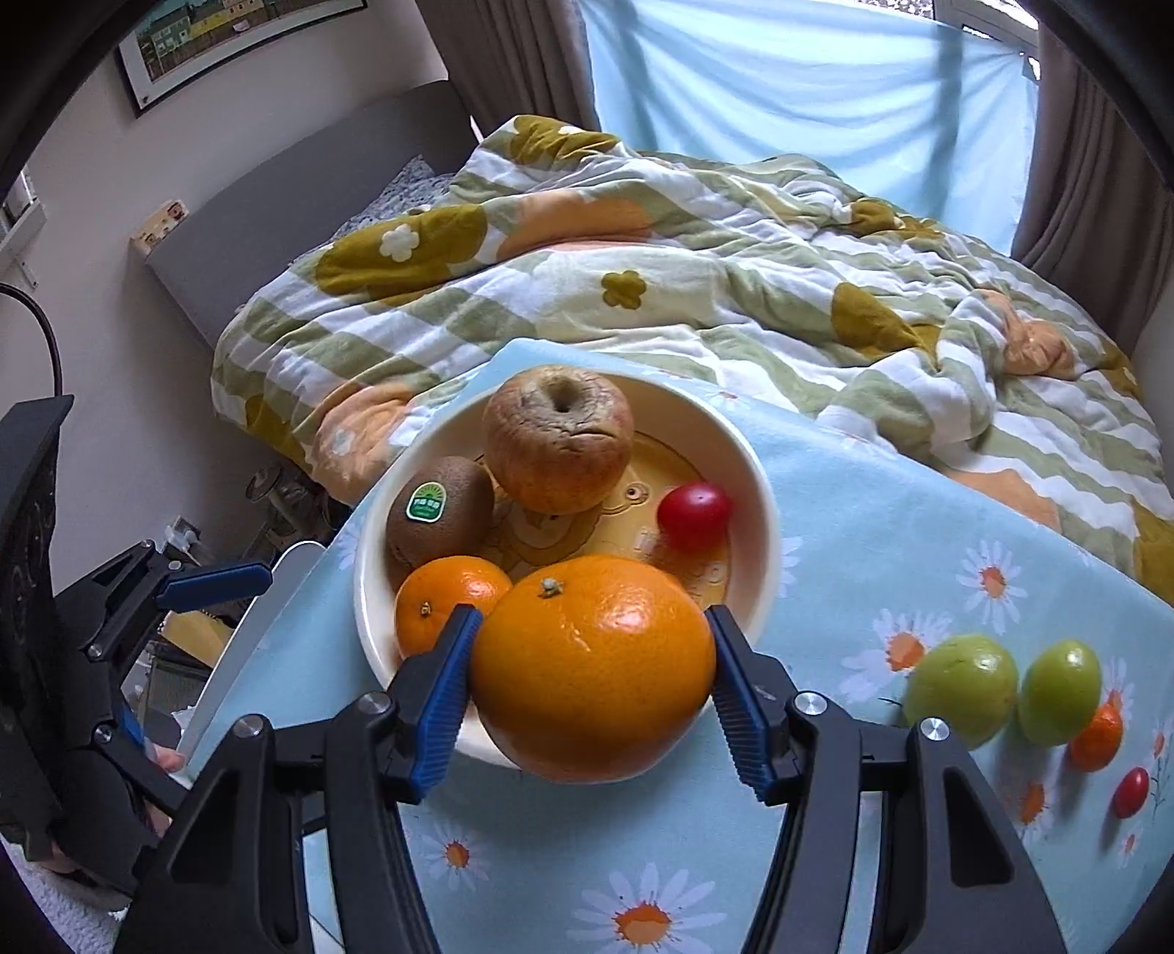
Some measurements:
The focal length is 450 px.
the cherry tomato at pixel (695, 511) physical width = 1.3 inches
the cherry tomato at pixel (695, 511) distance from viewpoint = 7.5 inches
